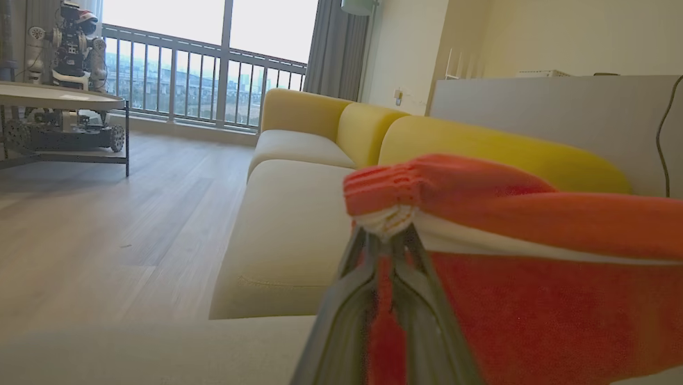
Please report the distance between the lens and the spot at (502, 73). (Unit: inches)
About 61.7 in
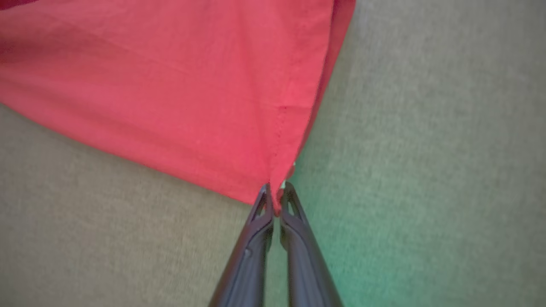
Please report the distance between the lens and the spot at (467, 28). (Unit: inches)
About 5.3 in
